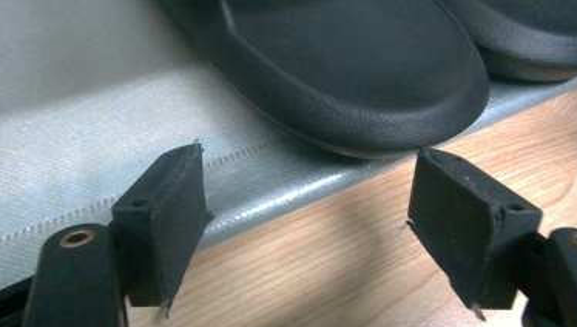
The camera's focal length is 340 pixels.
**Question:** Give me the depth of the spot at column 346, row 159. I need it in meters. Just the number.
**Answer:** 0.125

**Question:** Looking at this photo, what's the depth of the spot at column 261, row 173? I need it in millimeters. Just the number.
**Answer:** 120

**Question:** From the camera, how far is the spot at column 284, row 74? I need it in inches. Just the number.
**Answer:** 4.2

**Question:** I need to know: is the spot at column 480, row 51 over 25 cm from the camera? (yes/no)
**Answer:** No

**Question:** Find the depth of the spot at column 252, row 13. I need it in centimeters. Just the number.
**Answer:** 12.0

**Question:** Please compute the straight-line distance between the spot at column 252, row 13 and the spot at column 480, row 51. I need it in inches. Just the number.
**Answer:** 3.7

